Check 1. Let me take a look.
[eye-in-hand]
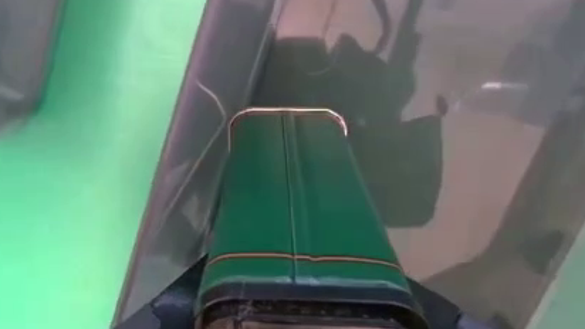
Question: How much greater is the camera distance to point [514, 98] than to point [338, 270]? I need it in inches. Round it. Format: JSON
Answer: {"estimate_in": 4}

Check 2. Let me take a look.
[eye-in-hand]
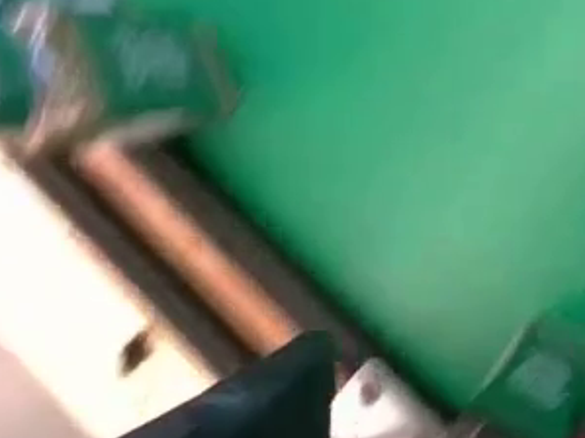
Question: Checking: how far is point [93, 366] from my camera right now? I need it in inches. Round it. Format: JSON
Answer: {"estimate_in": 16}

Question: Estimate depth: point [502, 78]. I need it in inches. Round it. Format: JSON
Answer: {"estimate_in": 10}

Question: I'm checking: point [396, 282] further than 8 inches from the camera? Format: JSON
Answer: {"estimate": true}

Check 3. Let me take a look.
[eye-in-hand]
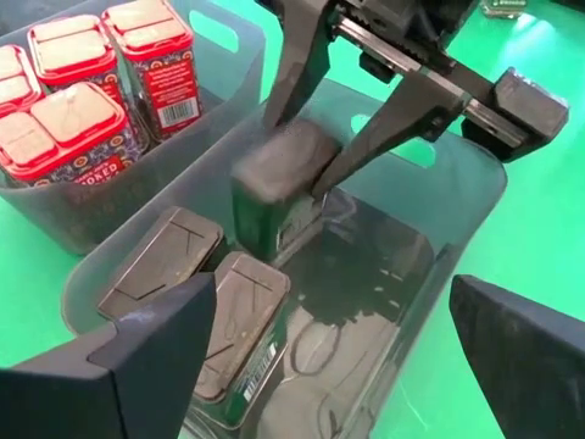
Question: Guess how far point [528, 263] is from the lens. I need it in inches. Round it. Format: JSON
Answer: {"estimate_in": 10}

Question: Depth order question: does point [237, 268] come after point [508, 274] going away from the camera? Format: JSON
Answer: {"estimate": false}

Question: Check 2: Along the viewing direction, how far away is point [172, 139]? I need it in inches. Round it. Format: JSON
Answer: {"estimate_in": 13}

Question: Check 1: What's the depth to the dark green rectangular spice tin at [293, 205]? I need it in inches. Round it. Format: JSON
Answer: {"estimate_in": 3}

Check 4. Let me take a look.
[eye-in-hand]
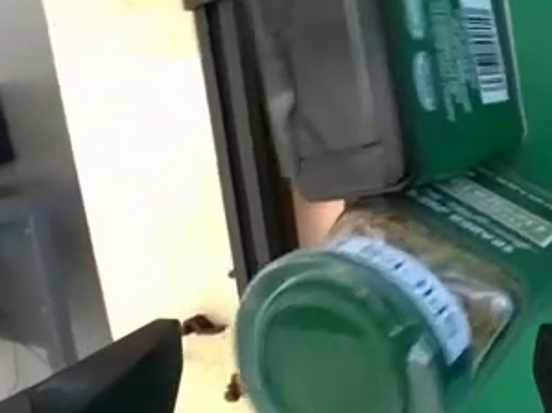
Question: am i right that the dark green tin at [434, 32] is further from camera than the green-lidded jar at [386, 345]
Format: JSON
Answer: {"estimate": true}

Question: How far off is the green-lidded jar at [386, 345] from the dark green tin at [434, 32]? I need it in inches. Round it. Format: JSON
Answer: {"estimate_in": 3}

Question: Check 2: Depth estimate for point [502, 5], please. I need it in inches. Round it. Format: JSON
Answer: {"estimate_in": 9}

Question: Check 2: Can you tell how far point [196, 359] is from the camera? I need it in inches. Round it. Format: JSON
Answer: {"estimate_in": 14}

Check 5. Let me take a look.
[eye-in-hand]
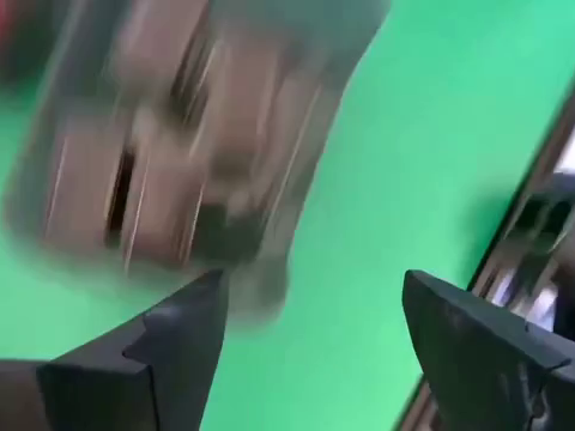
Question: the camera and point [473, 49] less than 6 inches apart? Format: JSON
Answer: {"estimate": false}

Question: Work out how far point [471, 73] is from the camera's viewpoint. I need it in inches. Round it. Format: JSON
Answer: {"estimate_in": 12}

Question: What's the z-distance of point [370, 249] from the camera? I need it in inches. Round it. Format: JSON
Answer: {"estimate_in": 11}

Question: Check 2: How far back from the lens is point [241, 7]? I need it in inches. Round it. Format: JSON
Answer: {"estimate_in": 12}

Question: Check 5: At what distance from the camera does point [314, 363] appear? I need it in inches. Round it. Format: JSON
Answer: {"estimate_in": 11}

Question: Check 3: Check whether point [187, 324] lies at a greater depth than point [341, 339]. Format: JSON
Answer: {"estimate": false}

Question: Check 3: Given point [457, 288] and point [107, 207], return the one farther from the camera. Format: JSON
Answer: {"estimate": "point [107, 207]"}

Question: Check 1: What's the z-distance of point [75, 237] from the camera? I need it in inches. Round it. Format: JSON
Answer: {"estimate_in": 6}

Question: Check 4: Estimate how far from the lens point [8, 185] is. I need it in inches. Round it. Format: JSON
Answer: {"estimate_in": 75}

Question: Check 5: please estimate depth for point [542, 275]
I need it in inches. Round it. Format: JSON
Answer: {"estimate_in": 11}

